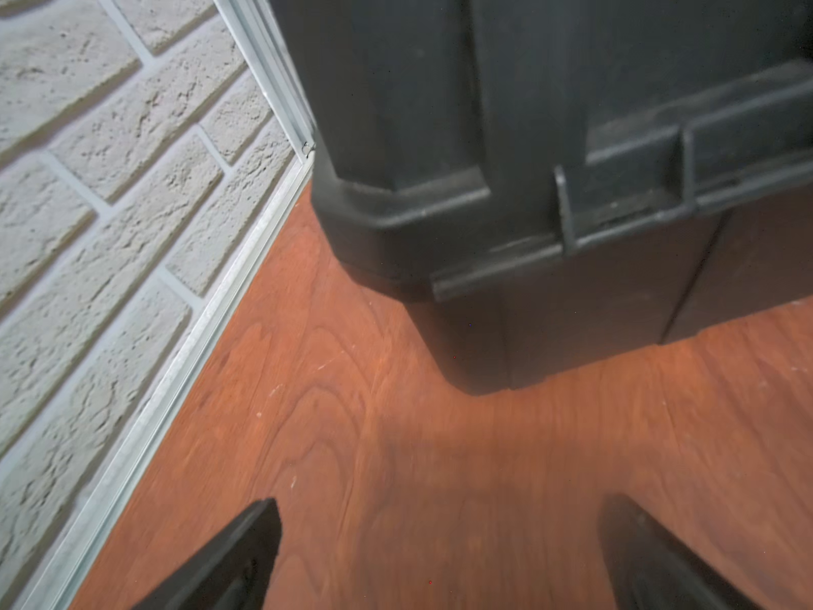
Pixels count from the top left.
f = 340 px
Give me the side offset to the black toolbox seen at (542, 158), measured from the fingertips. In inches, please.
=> My estimate is 0.8 in to the right.
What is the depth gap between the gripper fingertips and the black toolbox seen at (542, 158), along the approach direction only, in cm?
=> Around 1.6 cm to go.
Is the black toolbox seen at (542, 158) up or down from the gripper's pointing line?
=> You'd move up.
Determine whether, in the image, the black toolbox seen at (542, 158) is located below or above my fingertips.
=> The black toolbox seen at (542, 158) appears above the fingertips in the image.
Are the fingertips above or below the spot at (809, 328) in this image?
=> In the image, the fingertips are below the spot at (809, 328).
